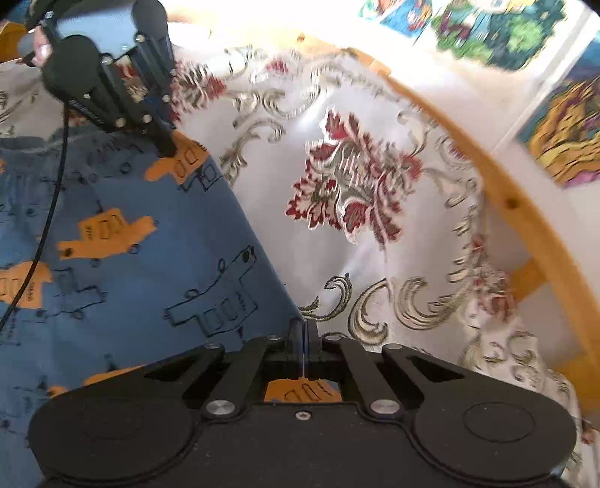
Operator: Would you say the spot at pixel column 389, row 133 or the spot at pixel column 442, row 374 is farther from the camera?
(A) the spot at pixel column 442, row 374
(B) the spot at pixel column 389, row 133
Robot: B
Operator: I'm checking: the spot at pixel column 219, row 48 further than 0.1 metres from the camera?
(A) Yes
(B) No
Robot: A
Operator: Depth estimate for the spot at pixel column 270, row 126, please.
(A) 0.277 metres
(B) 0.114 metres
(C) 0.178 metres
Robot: A
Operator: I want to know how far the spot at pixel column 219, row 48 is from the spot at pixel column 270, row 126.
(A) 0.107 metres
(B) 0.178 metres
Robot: B
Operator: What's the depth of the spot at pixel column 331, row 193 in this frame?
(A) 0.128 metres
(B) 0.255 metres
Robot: B
